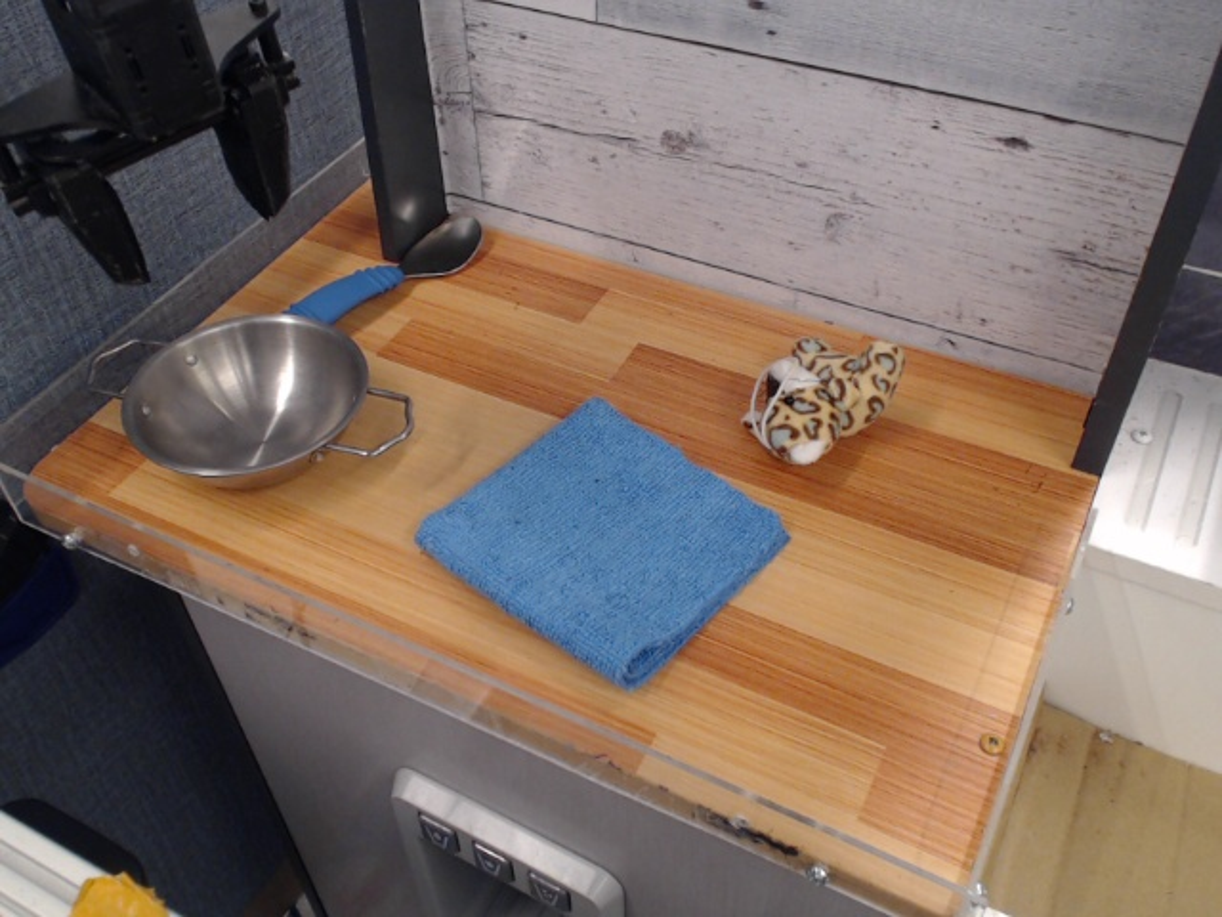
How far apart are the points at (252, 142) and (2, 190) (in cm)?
7.7
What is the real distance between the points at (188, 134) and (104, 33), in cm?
6.6
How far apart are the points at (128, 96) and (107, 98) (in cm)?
1.9
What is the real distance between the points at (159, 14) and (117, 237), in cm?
8.0
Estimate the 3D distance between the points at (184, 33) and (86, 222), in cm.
7.1
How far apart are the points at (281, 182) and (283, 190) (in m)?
0.003
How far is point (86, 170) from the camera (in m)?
0.351
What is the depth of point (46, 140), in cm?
35.0
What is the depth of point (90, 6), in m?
0.305
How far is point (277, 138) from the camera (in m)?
0.389
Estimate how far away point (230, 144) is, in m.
0.401
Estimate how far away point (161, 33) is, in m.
0.321
